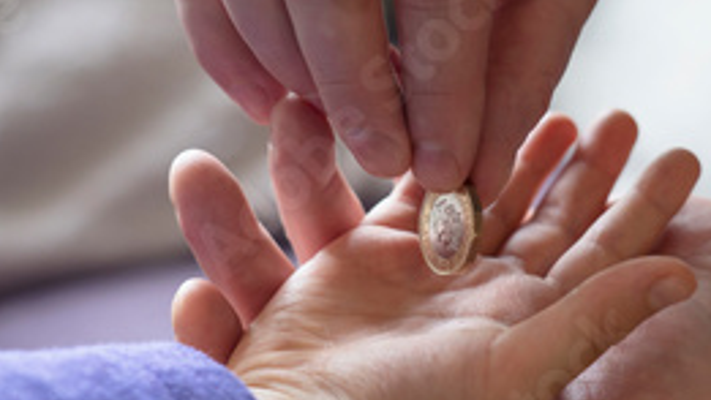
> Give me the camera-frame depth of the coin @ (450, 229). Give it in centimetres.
55.2
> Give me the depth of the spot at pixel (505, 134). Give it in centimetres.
52.7
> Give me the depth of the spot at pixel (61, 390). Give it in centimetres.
47.7
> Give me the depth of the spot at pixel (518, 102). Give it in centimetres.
53.1
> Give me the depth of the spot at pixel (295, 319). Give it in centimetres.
54.8
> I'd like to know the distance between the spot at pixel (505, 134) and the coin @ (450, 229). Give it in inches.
1.5
